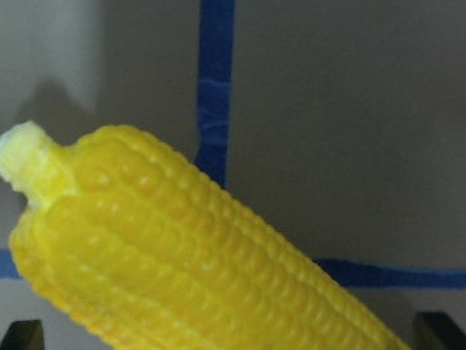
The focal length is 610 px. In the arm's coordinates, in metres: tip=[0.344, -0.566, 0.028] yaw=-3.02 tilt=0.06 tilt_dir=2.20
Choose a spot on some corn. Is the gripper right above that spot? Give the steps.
Corn: at (128, 238)
Where the gripper would land: (224, 330)
Error right in the picture ≈ -0.023 m
Error up in the picture ≈ 0.031 m
Picture right, in the arm's axes = (cos(yaw), sin(yaw)) = (cos(-3.02), sin(-3.02)) = (-0.993, -0.121)
Picture up, in the arm's axes = (-sin(yaw), cos(yaw)) = (0.121, -0.993)
Move = error right × picture right + error up × picture up = -0.023 × (-0.993, -0.121) + 0.031 × (0.121, -0.993) = (0.027, -0.028) m
Goal = tip + move = (0.344, -0.566) + (0.027, -0.028) = (0.371, -0.594) m
Distance to move = √(0.027² + (-0.028)²) = 0.039 m
Lined up (within 0.02 m)? 0.039 ≥ 0.02, so no
